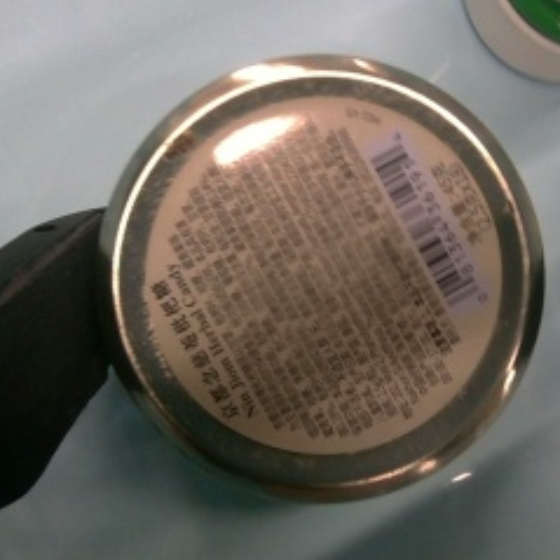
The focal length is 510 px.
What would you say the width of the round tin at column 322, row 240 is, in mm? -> 68 mm
